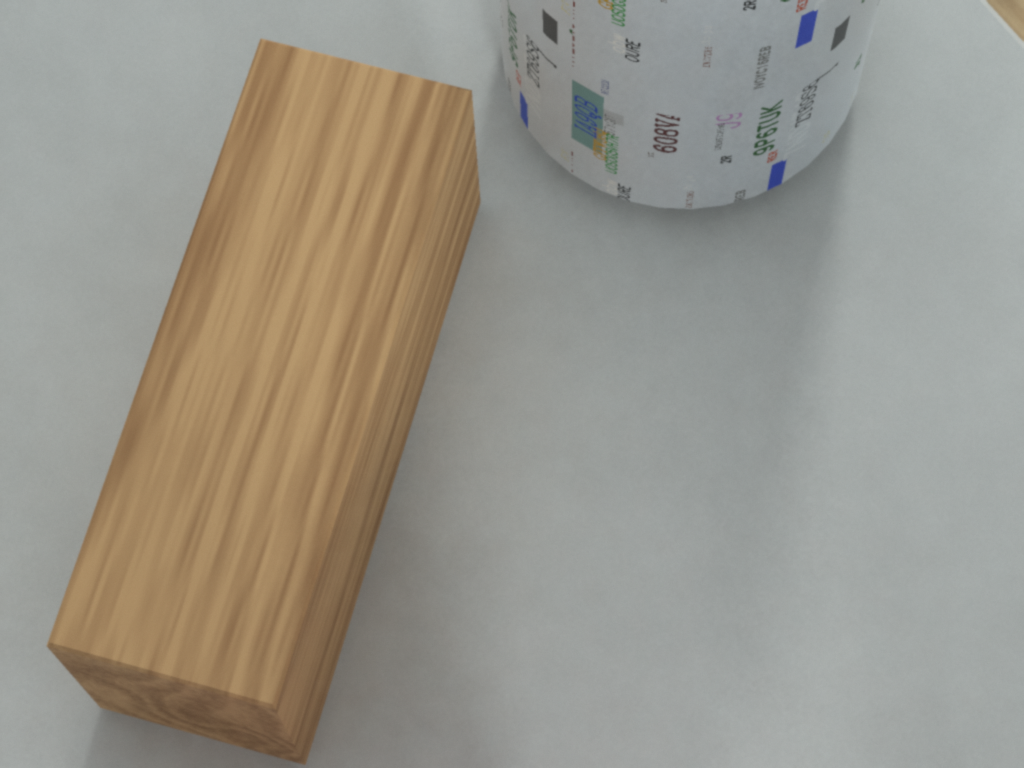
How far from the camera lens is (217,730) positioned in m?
0.46

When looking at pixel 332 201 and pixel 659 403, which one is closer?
pixel 332 201

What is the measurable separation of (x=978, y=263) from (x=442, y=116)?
121 mm

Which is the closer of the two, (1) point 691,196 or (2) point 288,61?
(2) point 288,61

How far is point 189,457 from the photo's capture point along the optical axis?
0.43m

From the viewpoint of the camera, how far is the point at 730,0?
0.41m

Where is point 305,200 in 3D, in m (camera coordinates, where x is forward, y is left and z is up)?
(0.446, 0.038, 0.034)

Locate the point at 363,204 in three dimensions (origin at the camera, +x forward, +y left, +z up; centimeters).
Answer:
(44.6, 2.8, 3.3)

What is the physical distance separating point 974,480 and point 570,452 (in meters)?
0.08

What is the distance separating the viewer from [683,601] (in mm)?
474

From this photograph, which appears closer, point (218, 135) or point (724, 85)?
point (724, 85)

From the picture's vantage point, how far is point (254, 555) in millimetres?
424

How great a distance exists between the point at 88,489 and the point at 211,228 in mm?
70

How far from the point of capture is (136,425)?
0.43m

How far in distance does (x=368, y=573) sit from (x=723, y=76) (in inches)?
4.78

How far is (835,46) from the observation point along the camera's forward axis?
449 mm

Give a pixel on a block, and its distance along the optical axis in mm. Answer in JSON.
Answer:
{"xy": [275, 404], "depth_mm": 433}

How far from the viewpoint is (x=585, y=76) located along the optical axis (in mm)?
454
